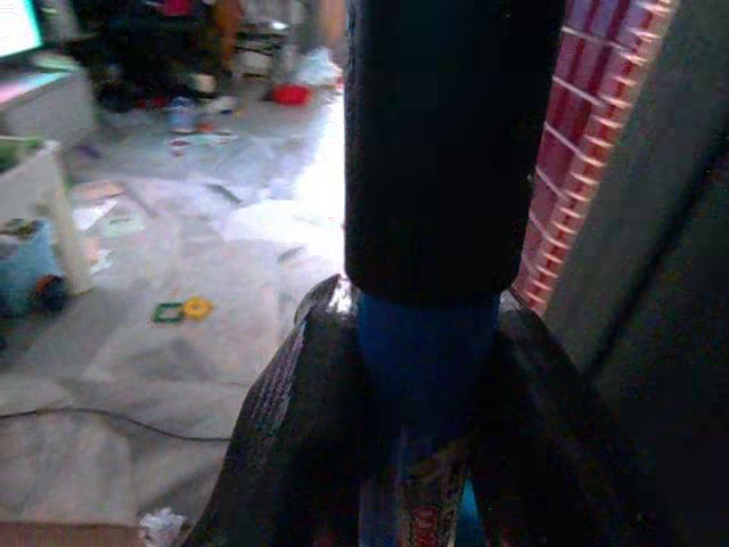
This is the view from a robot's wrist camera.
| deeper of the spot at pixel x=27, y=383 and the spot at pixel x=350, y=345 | the spot at pixel x=27, y=383 |
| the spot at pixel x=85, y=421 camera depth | 96.2 centimetres |
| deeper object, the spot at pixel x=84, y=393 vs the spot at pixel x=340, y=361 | the spot at pixel x=84, y=393 |
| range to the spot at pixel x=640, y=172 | 48.0 centimetres |
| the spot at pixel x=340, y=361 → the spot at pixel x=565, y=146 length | 52.7 centimetres |
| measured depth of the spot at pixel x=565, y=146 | 51.5 centimetres |
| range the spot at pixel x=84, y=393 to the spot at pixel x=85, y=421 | 7.3 centimetres |
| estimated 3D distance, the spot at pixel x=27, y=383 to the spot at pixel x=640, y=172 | 120.4 centimetres |
